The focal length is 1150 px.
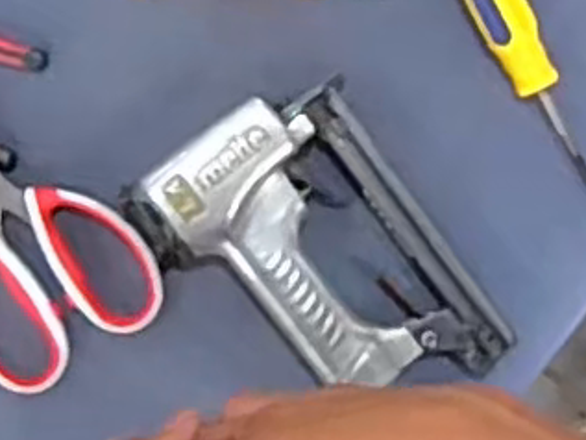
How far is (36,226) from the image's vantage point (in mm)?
632

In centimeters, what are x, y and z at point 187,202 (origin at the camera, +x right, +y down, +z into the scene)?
(-5.5, -0.9, 60.5)

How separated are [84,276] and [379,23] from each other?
8.53 inches

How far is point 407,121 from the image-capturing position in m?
0.65

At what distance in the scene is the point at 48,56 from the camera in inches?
25.13

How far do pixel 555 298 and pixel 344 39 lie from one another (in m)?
0.19

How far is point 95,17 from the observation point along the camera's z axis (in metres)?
0.64

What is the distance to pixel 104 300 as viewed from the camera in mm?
635

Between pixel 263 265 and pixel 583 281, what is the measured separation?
0.594ft

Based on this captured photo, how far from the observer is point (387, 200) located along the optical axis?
640 mm

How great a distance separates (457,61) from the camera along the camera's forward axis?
0.65 meters

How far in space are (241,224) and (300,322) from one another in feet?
0.20

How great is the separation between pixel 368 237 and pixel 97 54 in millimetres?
182

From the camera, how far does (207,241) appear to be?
610mm

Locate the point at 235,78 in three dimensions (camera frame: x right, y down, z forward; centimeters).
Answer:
(-3.2, -7.9, 64.2)

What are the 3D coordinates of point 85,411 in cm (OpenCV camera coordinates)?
(-11.3, 10.4, 63.9)

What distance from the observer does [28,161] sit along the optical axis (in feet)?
2.09

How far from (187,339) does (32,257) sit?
9.5 centimetres
